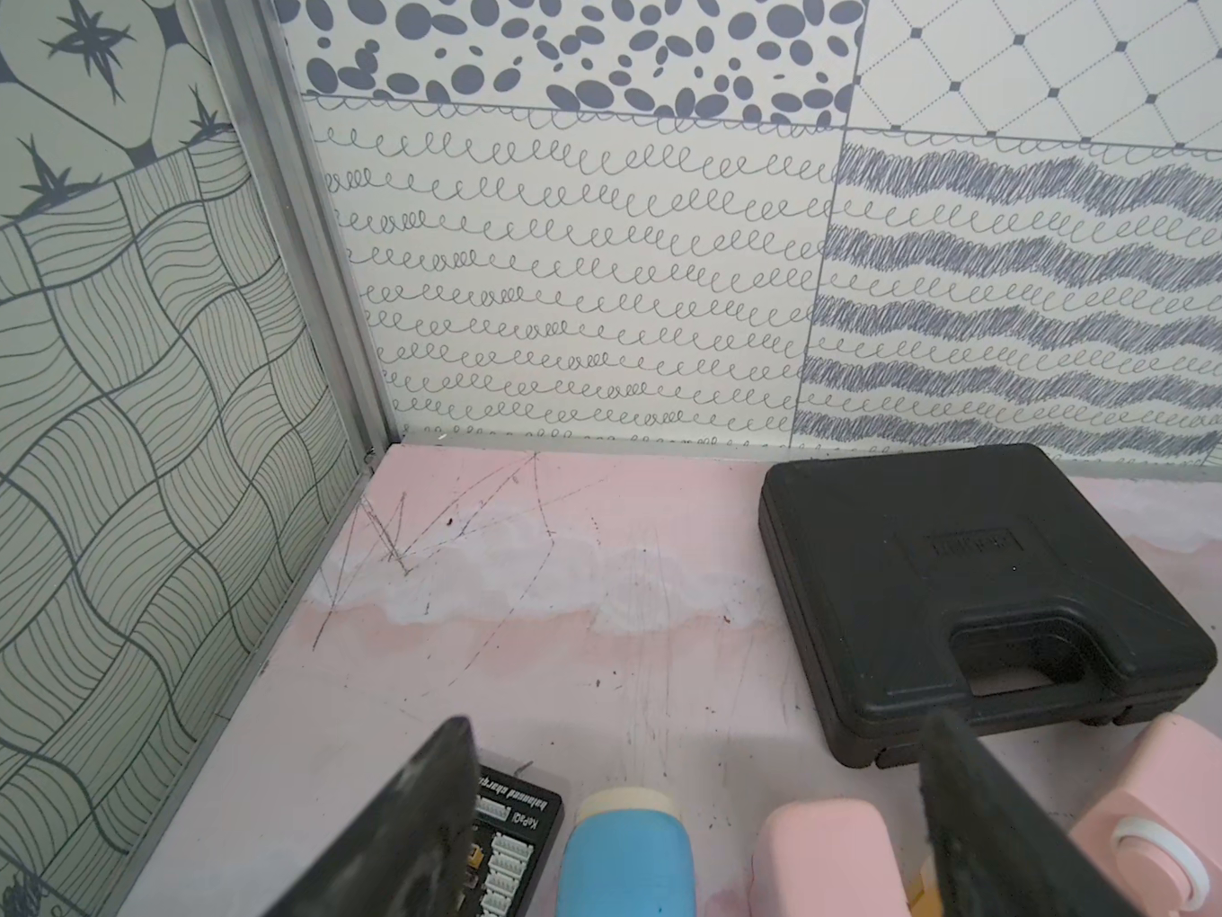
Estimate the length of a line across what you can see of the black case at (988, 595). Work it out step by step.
Real size ~ 18.9 cm
Opposite edges: (963, 450), (1012, 729)
Size in pixels = sqrt((1012 - 963)**2 + (729 - 450)**2) = 283 px
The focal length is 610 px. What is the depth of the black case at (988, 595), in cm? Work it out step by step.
Distance = focal length * real size / size in pixels = 610 * 18.9 / 283 = 40.7 cm
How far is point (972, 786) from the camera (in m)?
0.08
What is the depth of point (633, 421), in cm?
57.6
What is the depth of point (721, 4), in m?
0.39
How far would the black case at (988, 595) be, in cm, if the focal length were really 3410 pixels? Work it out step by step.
Distance = focal length * real size / size in pixels = 3410 * 18.9 / 283 = 227.7 cm
